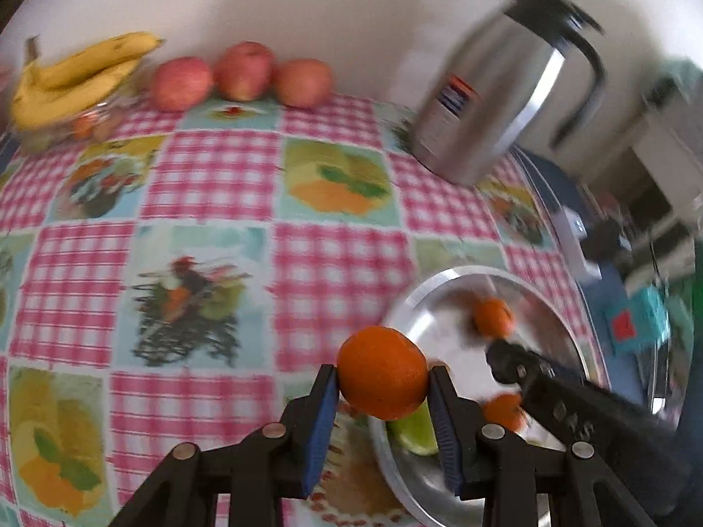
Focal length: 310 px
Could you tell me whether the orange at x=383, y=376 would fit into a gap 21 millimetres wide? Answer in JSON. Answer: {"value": false}
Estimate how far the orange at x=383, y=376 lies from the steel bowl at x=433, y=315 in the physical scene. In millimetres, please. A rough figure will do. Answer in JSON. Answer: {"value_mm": 143}
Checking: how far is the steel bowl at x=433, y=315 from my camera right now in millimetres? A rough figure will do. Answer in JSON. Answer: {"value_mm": 247}
